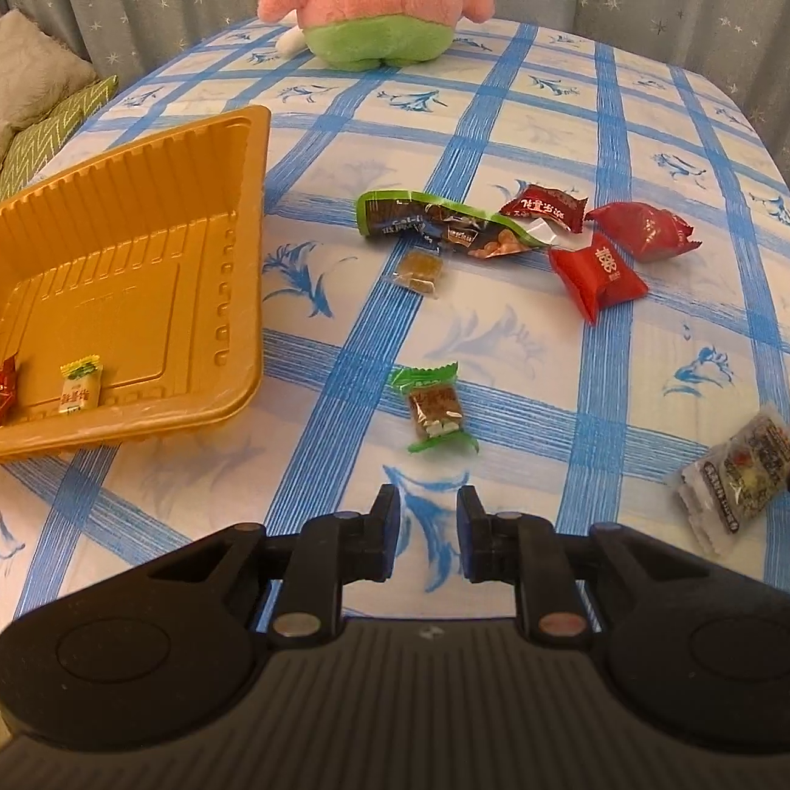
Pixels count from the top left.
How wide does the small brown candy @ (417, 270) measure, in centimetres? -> That'd be about 2.3 cm.
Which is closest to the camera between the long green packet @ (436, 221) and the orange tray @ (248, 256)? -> I'd say the orange tray.
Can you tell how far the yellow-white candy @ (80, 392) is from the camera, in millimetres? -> The yellow-white candy @ (80, 392) sits about 189 mm away.
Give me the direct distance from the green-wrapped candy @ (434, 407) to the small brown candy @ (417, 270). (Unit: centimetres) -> Straight line: 8.1 cm.
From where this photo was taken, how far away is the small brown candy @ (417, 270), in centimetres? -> About 23.5 cm from the camera.
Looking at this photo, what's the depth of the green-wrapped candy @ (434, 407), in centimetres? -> Roughly 19.6 cm from the viewpoint.
